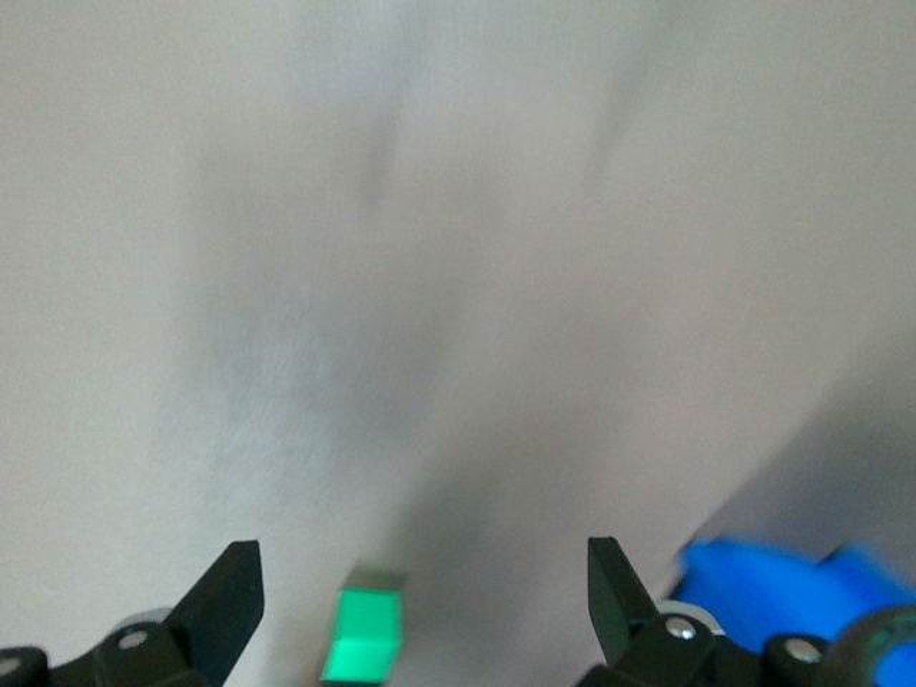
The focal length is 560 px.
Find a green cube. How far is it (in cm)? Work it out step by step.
Position in the image: (367, 623)
Edges: (333, 629), (400, 645)
Size in pixels = √((400 − 333)² + (645 − 629)²) = 69 px
Actual size ≈ 4.1 cm
Distance = focal length × actual size / size in pixels = 560 × 4.1 / 69 = 33.3 cm
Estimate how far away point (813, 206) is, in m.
0.28
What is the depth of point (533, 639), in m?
0.40
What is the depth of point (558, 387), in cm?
31.2
